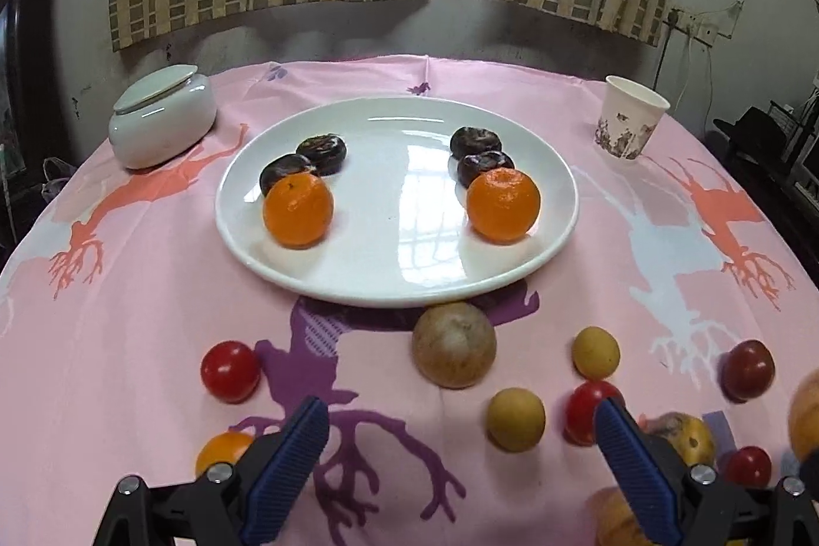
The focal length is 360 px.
From the camera's view, which side of the paper cup should I push, left or right, to slide it toward the white jar?
Right

Suppose the length of the red tomato near (229,367) minus the length of the paper cup came out above zero. Must something have gone wrong?
Yes

Would a block dropped immediately to the image-left of the paper cup crowd the space between the paper cup and the round brown fruit near (455,338)?
Yes

If someone denied that the paper cup is farther from the camera than the round brown fruit near (455,338), would they be wrong or right?
Wrong

Would the white jar be left of centre in a horizontally flipped copy of this image?
No

In a smallest-to-largest lineup, would putting the red tomato near (229,367) before the paper cup be a mistake?
No

